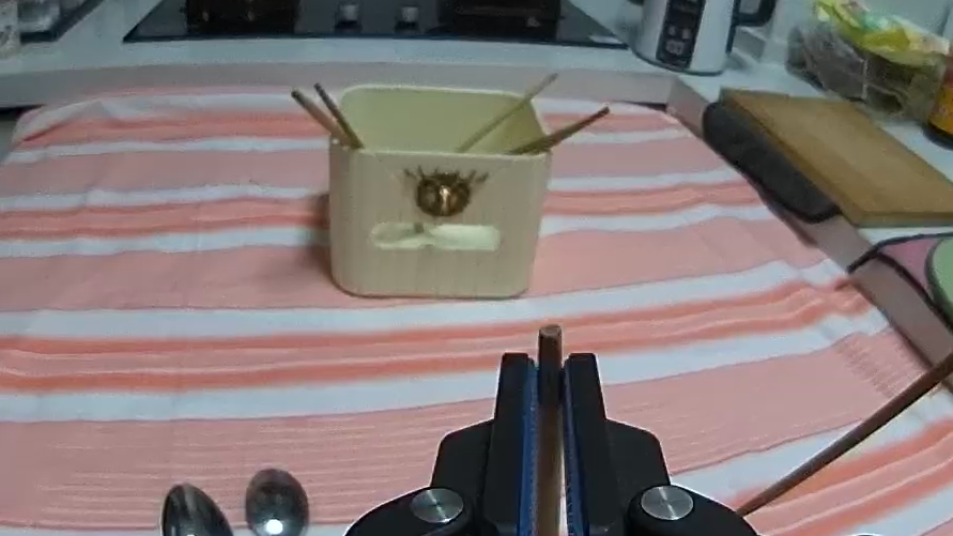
Which side should I shove the white kettle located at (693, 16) from, left or right, so it slides out of the frame across the closer side edge? left
If the image were mirrored left to right before planning, on which side, right or left, would the white kettle appear? left
